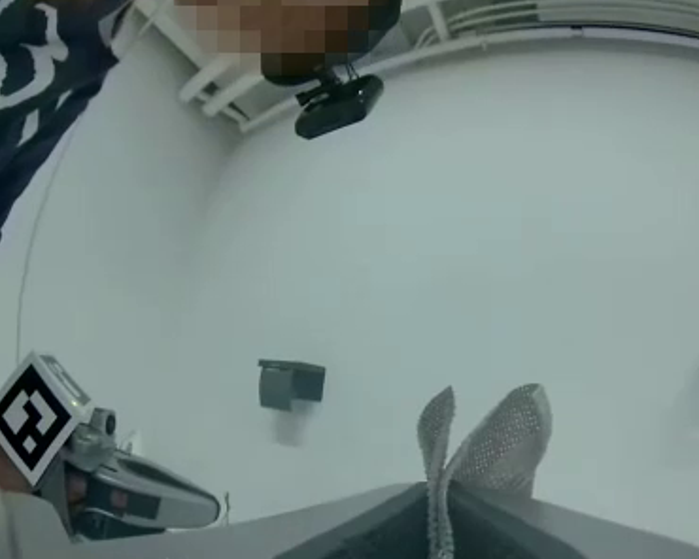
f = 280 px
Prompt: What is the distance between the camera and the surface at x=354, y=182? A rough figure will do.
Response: Around 46 inches.

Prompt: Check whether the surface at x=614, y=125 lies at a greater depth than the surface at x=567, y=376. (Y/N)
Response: Y.

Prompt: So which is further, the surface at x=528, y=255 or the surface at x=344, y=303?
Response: The surface at x=344, y=303.

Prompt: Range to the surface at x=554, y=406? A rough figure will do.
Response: Around 19 inches.

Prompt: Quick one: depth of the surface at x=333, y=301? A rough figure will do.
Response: Around 38 inches.

